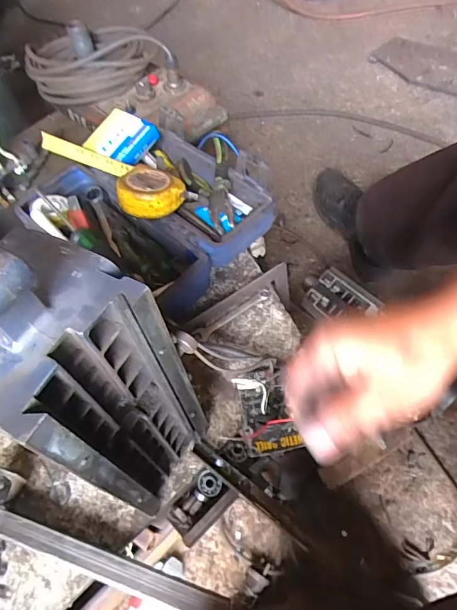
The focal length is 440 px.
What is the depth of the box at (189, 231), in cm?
57.4
